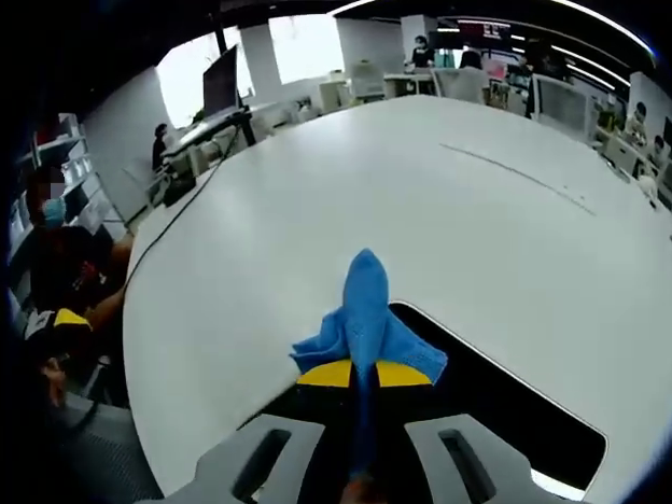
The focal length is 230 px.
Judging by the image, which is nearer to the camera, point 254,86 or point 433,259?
point 433,259

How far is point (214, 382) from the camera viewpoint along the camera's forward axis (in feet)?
0.444

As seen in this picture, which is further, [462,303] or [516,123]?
[516,123]

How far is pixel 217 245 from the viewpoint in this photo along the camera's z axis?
0.842 ft

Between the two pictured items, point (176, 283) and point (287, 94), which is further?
point (287, 94)

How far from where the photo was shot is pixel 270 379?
133 millimetres

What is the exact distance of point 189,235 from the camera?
297 mm

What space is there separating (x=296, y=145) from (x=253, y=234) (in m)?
0.297

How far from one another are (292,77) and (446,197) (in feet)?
17.127

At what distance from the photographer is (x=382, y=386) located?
0.077m

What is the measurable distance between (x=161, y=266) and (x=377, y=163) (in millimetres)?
356

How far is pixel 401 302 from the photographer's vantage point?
5.92 inches

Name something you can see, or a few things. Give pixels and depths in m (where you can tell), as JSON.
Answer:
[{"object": "blue cleaning cloth", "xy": [366, 319], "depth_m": 0.111}, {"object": "seated person", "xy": [69, 276]}, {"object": "dark rectangular mirror", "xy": [478, 406]}, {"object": "monitor", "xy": [221, 77]}, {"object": "white round table", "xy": [425, 200], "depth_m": 0.233}]

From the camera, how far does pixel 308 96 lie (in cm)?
414.2

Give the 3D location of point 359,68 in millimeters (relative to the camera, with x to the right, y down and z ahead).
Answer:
(283, -2770, 2599)

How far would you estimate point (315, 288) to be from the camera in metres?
0.181

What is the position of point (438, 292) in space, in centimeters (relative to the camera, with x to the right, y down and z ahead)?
(7.5, 3.0, 15.4)

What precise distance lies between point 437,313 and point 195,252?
283 mm
